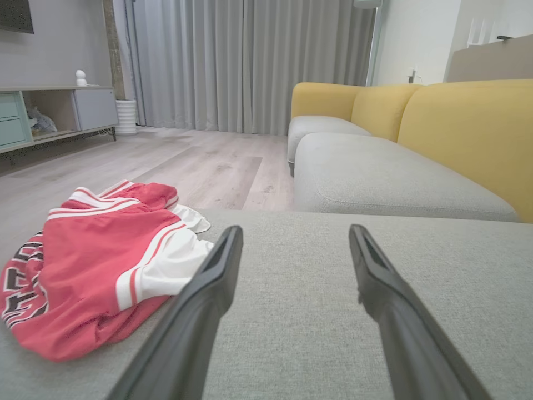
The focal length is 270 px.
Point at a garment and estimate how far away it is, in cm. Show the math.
Location: (112, 257)
Opposite edges: (14, 335), (177, 198)
Size in the image = sqrt((177 - 14)**2 + (335 - 198)**2) = 213 px
Physical size ~ 22.2 cm
Distance from the camera = focal length * physical size / size in the image = 270 * 22.2 / 213 = 28.1 cm
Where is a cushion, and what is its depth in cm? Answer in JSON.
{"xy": [362, 175], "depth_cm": 76.6}
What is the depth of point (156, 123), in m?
3.49
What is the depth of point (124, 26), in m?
3.06
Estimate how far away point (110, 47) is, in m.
2.60
